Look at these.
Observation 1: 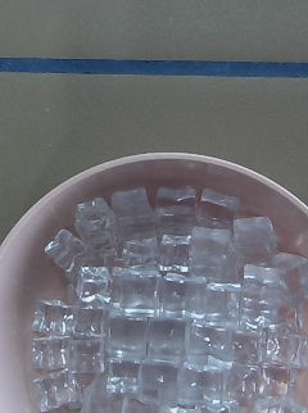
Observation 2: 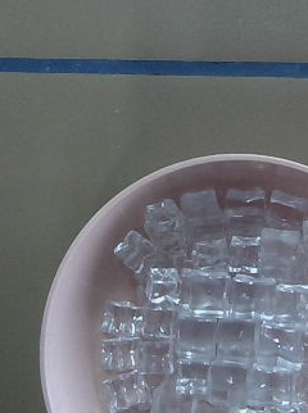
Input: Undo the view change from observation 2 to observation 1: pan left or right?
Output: left
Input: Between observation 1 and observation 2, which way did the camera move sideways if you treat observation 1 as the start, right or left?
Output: left
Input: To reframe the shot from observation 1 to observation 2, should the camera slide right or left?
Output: left
